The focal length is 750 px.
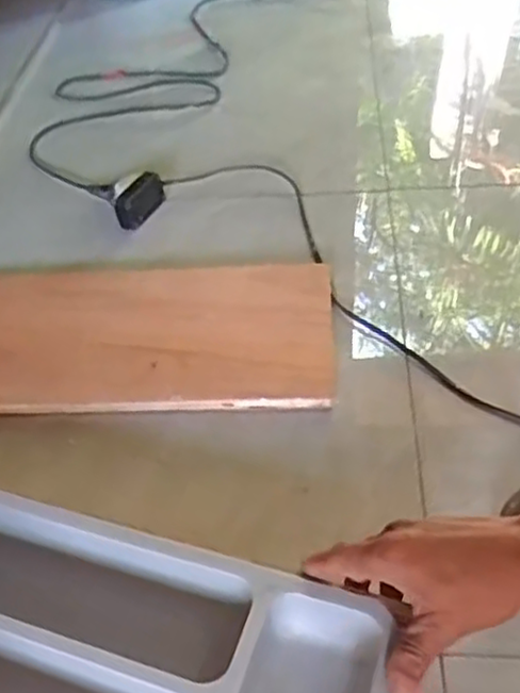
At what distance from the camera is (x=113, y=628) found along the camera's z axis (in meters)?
0.580

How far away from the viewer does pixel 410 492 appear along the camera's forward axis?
645mm

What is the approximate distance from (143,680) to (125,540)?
4.10 inches

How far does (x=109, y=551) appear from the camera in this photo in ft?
1.851

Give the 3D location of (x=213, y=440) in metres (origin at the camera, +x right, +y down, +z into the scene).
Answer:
(-0.044, 0.088, 0.693)

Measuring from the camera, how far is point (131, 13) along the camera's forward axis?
1.530 metres

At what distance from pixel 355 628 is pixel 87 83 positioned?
42.21 inches

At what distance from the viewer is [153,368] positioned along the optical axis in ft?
2.424

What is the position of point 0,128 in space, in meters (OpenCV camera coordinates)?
(-0.409, -0.343, 1.163)

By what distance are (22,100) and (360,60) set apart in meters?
0.607

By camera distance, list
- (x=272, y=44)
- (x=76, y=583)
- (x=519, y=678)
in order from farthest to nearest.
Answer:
(x=272, y=44), (x=76, y=583), (x=519, y=678)

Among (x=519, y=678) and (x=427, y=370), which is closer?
(x=519, y=678)

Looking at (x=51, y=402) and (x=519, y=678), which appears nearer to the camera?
(x=519, y=678)

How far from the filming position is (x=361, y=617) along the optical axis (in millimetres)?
503

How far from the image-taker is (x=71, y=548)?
58.1cm

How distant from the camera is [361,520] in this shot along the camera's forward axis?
24.86 inches

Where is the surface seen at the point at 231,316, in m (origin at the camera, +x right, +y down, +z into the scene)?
(-0.031, -0.032, 0.815)

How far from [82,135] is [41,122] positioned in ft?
0.263

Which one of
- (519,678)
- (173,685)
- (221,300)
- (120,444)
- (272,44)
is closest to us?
(173,685)

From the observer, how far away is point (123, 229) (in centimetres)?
96.7

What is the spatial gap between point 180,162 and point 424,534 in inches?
30.74

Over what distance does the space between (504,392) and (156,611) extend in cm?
37.5

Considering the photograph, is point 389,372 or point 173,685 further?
point 389,372
